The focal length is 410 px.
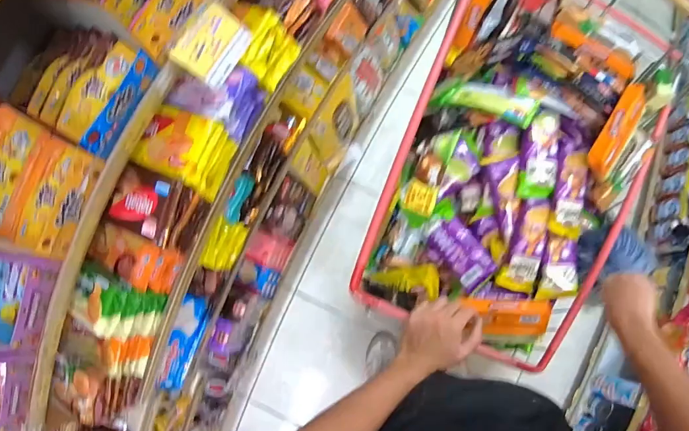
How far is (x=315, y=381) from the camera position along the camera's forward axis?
1.22 meters

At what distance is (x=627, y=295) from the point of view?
39.0cm

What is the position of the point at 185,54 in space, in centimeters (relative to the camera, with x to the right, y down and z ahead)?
(-17.8, -17.6, 39.8)

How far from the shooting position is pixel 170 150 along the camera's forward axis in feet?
1.65

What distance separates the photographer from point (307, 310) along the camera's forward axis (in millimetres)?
1255

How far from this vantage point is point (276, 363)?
122.1 centimetres

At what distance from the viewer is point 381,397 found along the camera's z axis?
0.45 meters

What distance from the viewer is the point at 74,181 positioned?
33.6 cm

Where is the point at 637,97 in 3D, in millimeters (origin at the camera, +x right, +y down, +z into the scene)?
(410, -188, 462)

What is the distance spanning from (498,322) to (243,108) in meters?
0.48

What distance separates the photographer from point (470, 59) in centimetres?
61.4

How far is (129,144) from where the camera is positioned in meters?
0.39

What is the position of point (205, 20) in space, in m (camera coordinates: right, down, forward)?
(-0.162, -0.217, 0.400)

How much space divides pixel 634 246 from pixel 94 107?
72.5 cm
